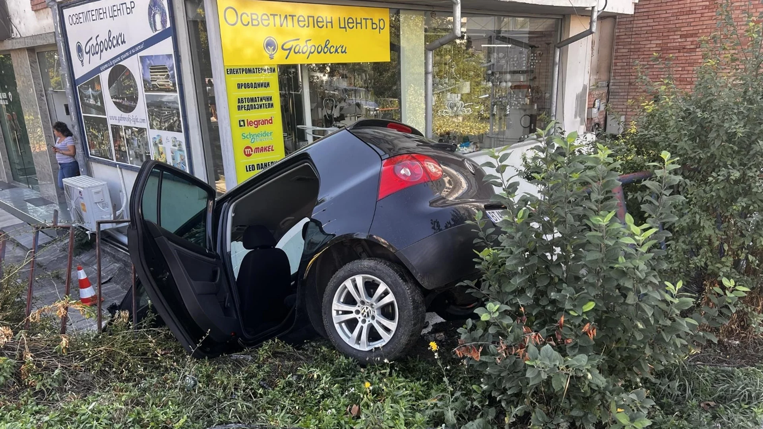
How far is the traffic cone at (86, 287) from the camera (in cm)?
480.9
